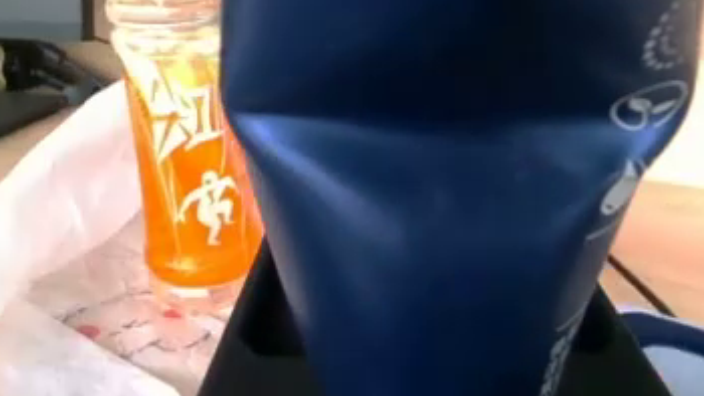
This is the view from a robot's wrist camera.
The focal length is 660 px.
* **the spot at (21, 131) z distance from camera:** 67.2 centimeters
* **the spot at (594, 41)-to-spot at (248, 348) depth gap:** 3.7 centimeters
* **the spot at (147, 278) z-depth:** 40.6 centimeters
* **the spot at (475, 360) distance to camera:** 5.8 centimeters
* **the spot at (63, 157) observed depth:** 37.5 centimeters
